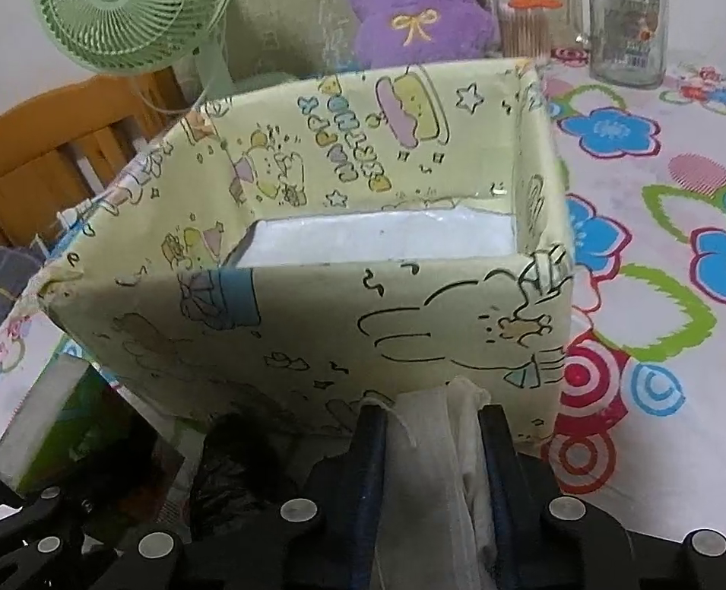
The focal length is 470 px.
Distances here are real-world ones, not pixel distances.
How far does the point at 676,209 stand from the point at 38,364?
0.454 metres

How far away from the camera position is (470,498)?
0.310 ft

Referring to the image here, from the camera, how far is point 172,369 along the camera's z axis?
0.169 m

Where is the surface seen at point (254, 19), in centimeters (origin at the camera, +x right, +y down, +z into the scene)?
(-15.4, -35.7, 52.6)

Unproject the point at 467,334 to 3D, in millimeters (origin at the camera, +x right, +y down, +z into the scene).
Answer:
(27, 10, 120)

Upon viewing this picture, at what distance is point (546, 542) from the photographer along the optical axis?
0.067 metres

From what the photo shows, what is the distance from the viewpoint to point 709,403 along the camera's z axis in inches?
6.00

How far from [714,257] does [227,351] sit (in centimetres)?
24.4

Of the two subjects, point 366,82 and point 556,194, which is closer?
point 556,194

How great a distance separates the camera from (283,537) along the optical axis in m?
0.070

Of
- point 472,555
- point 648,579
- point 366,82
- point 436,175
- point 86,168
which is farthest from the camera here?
point 86,168

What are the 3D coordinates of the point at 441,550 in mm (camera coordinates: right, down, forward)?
(16, 56, 91)

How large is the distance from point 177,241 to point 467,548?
207 mm

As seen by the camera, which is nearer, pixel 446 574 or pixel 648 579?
pixel 648 579

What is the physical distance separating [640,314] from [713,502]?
98 millimetres

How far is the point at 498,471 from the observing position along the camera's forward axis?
0.086m

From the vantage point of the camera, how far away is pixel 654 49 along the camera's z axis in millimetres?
323

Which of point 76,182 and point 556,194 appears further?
point 76,182

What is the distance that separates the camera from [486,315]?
4.48 inches

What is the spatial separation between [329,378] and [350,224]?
144mm

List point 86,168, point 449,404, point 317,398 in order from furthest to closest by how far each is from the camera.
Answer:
point 86,168 > point 317,398 > point 449,404

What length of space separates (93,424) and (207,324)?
0.060 meters

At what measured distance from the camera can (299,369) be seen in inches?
5.89
